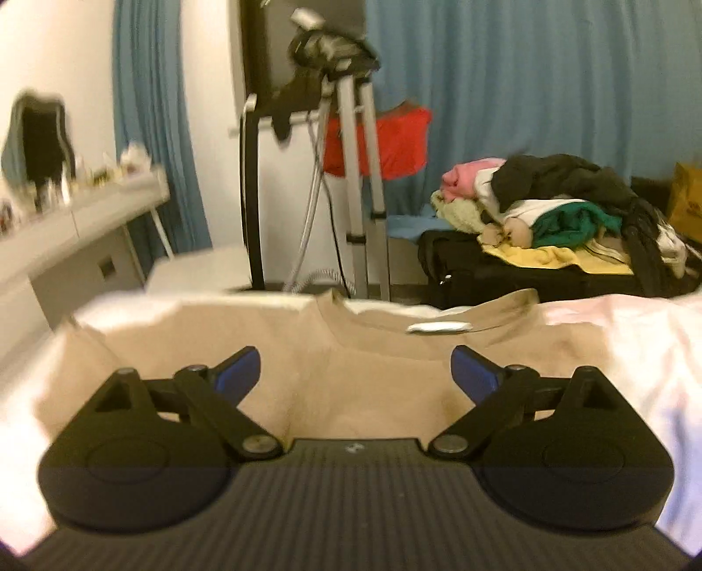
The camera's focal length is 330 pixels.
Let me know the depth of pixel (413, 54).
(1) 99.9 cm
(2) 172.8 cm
1
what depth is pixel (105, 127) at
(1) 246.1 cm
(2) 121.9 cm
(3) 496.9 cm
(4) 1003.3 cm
2
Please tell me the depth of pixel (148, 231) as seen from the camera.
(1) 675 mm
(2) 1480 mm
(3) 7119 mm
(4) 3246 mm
2
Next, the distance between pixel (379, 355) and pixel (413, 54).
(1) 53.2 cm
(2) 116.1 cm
2
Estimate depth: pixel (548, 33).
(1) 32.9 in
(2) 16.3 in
1
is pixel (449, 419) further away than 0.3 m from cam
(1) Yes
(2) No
2
